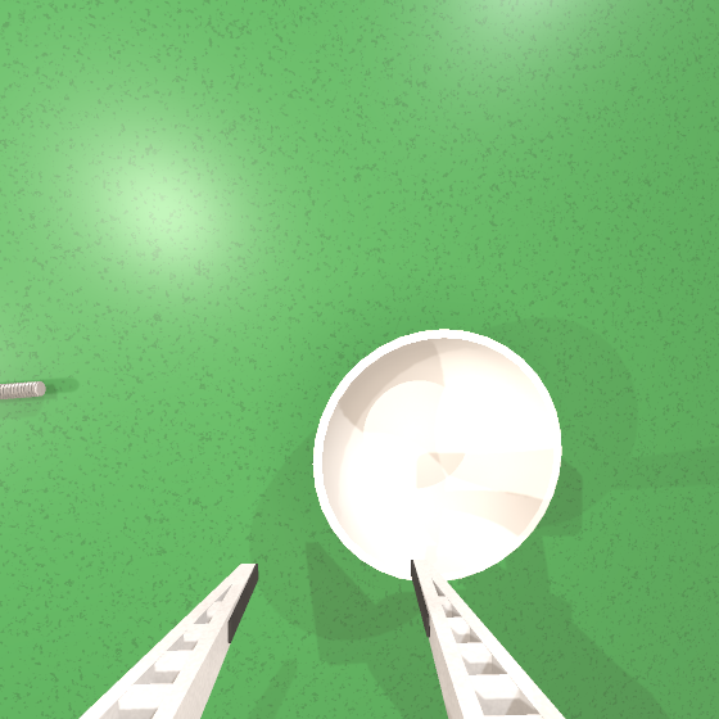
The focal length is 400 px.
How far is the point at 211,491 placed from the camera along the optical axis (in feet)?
0.56

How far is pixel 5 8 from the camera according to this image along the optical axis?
0.489 feet

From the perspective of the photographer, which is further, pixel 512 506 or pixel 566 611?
pixel 566 611

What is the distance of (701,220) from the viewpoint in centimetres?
19.3

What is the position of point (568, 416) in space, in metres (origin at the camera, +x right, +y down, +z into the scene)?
(0.099, 0.027, 0.191)

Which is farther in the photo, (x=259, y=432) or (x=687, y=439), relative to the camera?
(x=687, y=439)

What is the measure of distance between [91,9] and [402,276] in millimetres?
156

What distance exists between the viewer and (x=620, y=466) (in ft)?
0.65

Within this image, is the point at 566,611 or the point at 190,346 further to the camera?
the point at 566,611

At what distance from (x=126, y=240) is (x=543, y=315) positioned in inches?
7.15

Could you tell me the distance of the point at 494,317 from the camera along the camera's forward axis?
0.600 ft

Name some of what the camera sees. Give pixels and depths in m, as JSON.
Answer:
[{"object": "bowl", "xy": [437, 453], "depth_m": 0.180}]

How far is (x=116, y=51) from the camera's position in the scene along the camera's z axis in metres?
0.15

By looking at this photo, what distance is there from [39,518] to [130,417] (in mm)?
54

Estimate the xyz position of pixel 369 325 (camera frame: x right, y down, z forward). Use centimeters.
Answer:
(0.4, -1.5, 17.6)

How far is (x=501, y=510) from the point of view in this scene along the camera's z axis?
164 millimetres

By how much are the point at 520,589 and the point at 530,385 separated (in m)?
0.11

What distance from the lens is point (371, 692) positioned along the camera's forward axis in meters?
0.19
